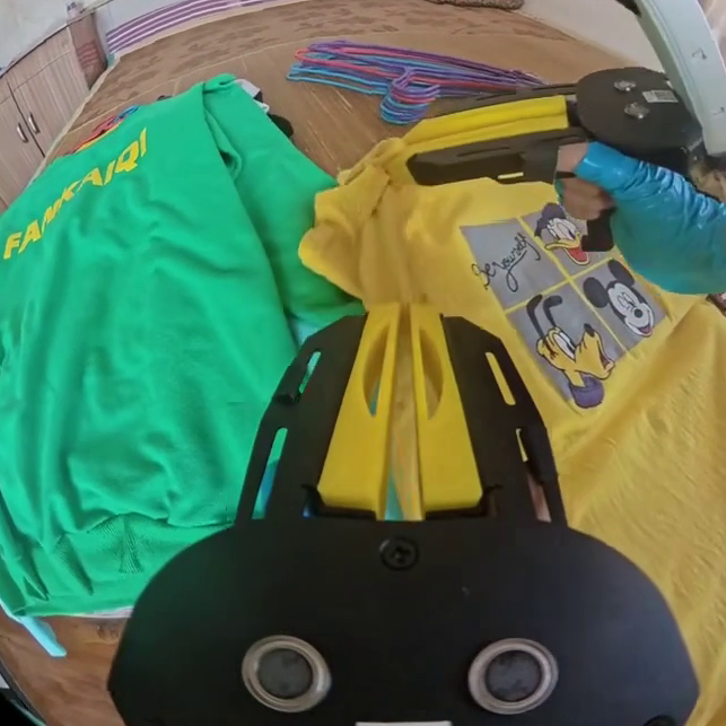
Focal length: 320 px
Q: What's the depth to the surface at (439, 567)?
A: approx. 5.0 centimetres
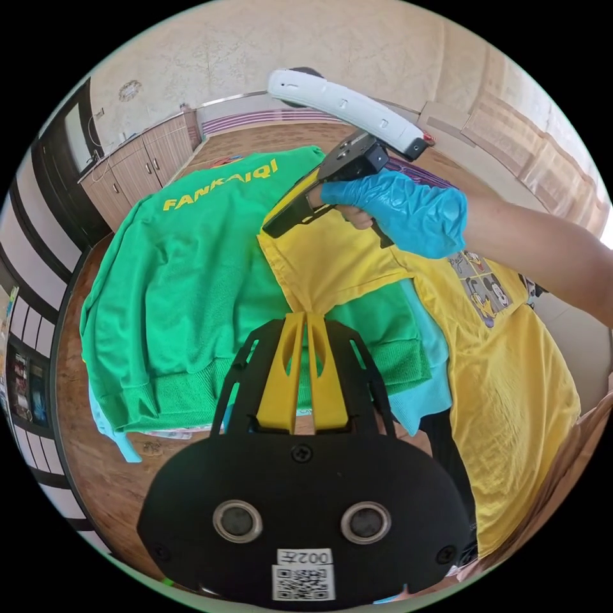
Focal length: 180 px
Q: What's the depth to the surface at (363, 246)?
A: approx. 29.8 centimetres
